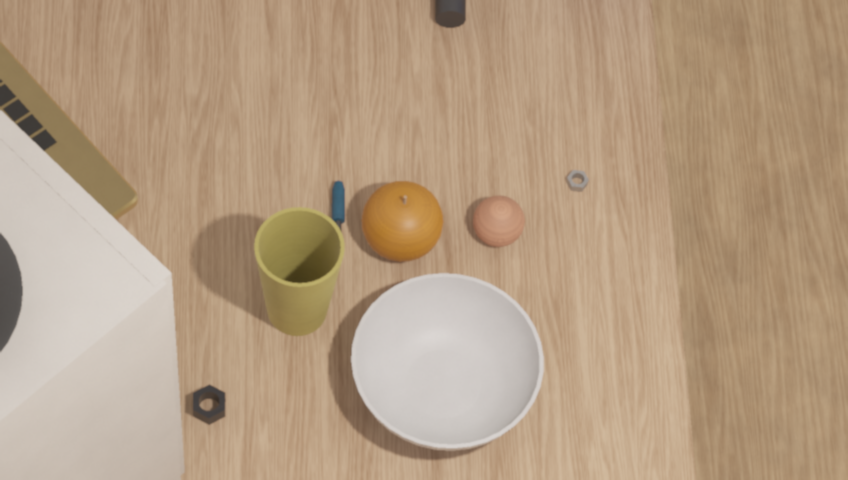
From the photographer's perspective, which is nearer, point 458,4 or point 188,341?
point 188,341

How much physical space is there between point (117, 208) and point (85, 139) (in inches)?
2.82

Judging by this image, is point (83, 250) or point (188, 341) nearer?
point (83, 250)

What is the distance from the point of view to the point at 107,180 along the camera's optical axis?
192.8 centimetres

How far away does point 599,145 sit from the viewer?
198.9 centimetres

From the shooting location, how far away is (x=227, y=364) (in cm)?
187.0

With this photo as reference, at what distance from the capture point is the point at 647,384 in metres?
1.886

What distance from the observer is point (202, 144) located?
1.964m

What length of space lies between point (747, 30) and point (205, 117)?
1.070 metres

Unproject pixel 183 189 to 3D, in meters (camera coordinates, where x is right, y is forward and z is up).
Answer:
(-0.201, 1.943, 0.042)

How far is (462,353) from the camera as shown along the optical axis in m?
1.883

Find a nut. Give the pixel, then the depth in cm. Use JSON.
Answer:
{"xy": [580, 176], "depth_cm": 196.8}

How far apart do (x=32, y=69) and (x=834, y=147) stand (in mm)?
1152

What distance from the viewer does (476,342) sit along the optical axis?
1.885 metres

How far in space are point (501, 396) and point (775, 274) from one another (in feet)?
3.000

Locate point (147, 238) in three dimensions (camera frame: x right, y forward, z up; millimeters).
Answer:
(-228, 1919, 1)

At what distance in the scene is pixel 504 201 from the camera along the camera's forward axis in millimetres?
1910

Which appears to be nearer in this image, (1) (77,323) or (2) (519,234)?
(1) (77,323)

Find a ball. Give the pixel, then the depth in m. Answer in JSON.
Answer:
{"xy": [498, 221], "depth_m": 1.902}
